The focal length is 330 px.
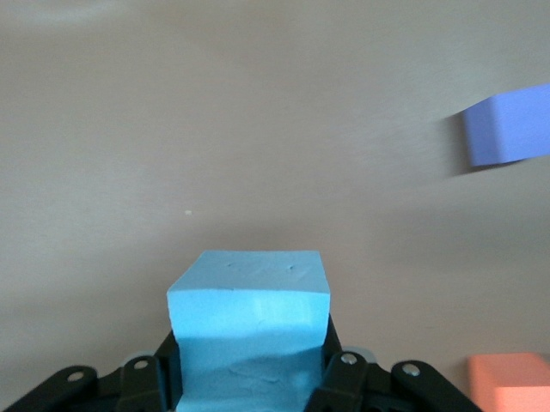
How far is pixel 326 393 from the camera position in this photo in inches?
3.49

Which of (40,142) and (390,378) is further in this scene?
(40,142)

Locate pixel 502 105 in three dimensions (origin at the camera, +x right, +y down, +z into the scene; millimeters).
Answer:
(195, -89, 285)

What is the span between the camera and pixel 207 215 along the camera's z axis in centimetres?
39.3

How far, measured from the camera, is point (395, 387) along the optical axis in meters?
0.104

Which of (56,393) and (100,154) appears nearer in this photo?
(56,393)

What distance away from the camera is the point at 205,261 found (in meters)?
0.160

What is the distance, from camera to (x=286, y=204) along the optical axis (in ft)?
1.245

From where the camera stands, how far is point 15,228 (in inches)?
16.90

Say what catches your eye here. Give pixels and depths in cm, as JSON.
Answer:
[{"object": "blue block", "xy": [249, 300], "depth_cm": 12.2}, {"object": "orange block", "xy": [511, 383], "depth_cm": 31.2}]

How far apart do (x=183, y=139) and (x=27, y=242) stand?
0.253 meters

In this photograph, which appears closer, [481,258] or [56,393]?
[56,393]

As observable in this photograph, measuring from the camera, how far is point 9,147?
421mm

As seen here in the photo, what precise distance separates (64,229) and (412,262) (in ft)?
1.391

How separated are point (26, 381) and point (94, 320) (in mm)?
138

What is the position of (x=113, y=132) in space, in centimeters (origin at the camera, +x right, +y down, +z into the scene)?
(-19.9, -9.1, 40.0)

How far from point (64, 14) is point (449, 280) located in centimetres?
54.4

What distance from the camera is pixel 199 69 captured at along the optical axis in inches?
14.97
